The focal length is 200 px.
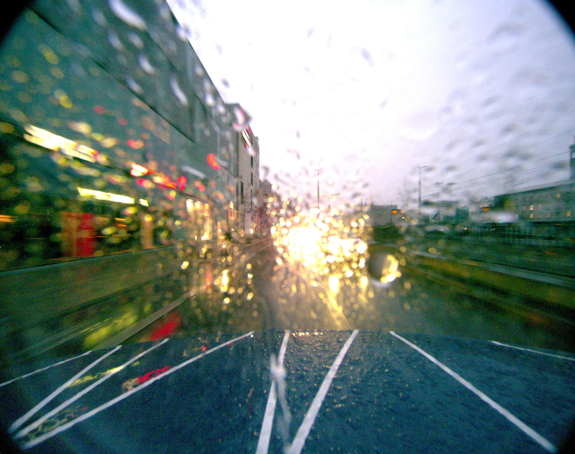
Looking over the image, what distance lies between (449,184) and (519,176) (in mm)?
6768

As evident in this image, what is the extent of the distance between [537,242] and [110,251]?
1921cm

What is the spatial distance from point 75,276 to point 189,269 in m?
3.60

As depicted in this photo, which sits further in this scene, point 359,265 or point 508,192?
point 508,192

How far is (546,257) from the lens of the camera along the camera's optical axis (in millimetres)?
8013

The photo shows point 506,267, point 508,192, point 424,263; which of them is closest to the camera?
point 424,263

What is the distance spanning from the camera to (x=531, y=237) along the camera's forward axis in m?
8.64

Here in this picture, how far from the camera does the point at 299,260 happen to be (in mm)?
9765

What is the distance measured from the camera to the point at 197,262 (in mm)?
10431

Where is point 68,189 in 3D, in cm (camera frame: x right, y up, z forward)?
(-1205, 218, 1107)

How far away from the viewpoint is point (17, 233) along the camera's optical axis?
34.9ft

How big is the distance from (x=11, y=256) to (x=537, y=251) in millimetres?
24796

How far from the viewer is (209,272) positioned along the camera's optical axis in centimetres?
810

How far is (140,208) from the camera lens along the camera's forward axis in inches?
463

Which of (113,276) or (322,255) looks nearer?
(113,276)

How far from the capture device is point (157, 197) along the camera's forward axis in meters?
13.2

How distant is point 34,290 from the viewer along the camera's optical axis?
5.52 meters

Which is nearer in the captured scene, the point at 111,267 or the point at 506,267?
the point at 111,267

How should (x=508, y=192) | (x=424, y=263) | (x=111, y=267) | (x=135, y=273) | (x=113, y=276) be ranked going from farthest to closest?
(x=508, y=192) → (x=111, y=267) → (x=135, y=273) → (x=113, y=276) → (x=424, y=263)

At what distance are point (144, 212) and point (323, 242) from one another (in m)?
10.6

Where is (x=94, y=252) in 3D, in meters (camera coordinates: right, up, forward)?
(-11.61, -1.41, 12.08)

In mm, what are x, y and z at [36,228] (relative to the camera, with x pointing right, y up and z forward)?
(-28322, 69, 22703)

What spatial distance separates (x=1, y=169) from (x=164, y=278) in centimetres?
468
